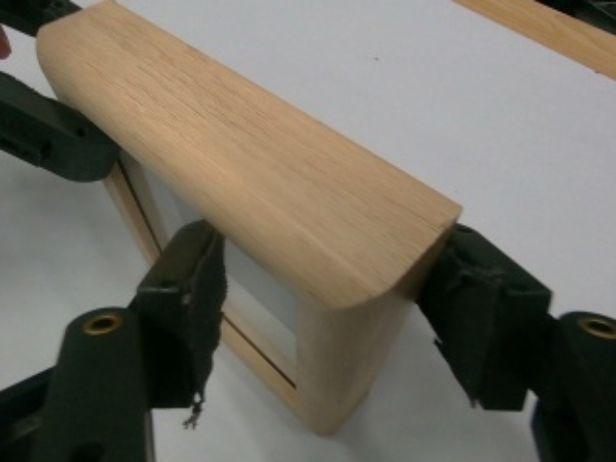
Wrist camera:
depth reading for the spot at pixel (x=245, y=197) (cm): 8
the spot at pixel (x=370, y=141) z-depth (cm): 26
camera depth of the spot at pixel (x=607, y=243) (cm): 22
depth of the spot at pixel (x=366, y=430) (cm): 17
